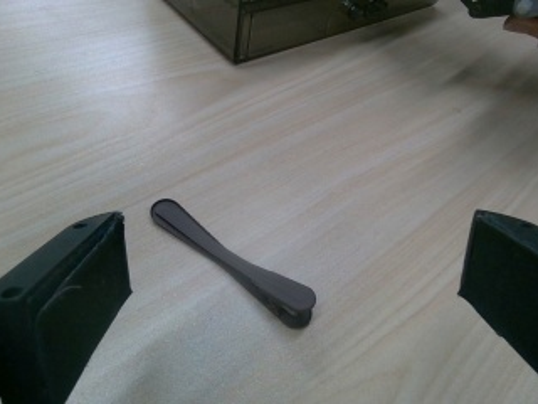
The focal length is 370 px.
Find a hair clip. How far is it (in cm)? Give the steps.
Position in the image: (232, 261)
Endpoints: (162, 201), (312, 317)
Size in pixels = sqrt((312 - 162)^2 + (317 - 201)^2) = 190 px
Real size: about 8.1 cm
Distance = focal length * real size / size in pixels = 370 * 8.1 / 190 = 15.8 cm
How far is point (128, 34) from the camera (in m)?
0.235
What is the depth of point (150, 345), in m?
0.130
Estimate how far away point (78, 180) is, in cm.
16.5
